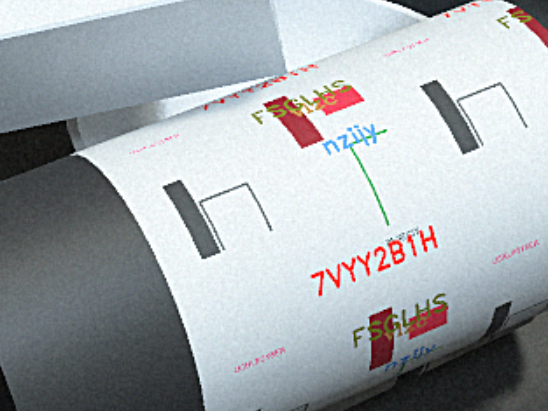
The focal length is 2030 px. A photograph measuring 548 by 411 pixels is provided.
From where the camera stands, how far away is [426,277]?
0.45 meters

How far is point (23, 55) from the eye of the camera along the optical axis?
1.497 ft

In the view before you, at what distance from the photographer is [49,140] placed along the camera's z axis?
678mm

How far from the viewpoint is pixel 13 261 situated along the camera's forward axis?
0.43 metres

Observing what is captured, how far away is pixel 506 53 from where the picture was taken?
47.1cm

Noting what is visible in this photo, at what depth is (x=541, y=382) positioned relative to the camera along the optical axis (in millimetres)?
625
